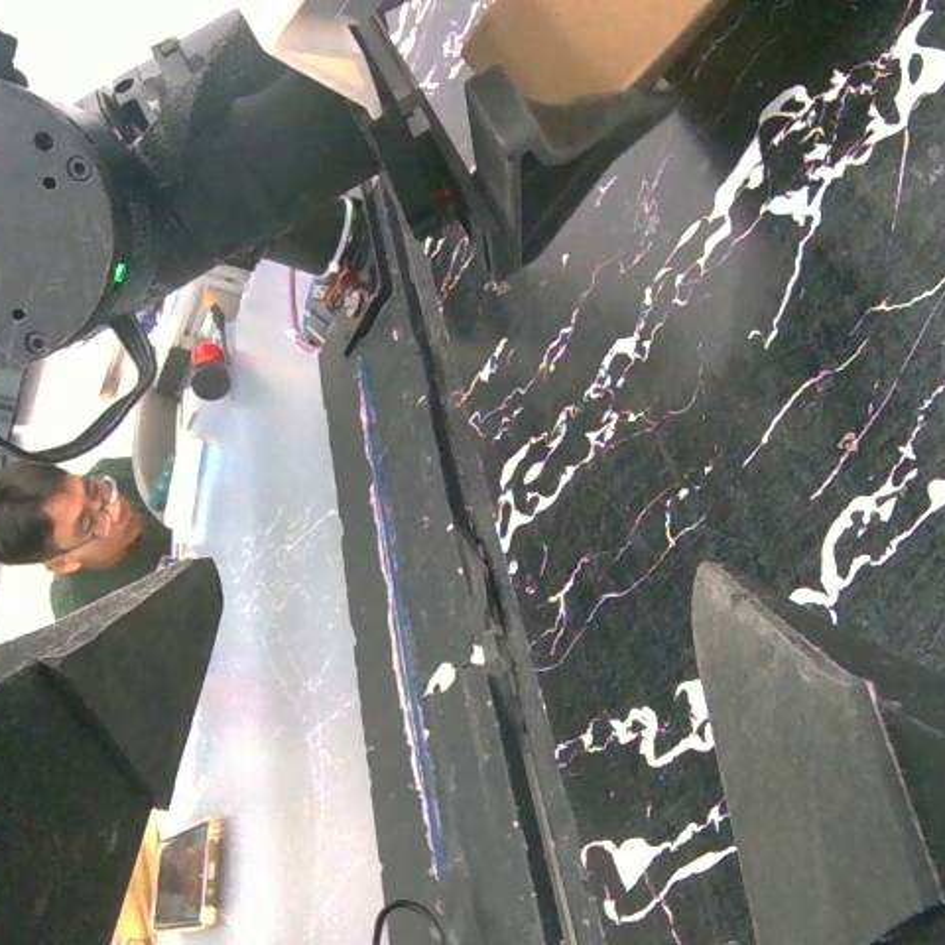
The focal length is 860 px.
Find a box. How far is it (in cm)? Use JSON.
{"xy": [575, 48], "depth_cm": 26.7}
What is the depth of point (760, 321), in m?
0.279
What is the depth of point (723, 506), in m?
0.278
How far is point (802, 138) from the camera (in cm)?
27.9
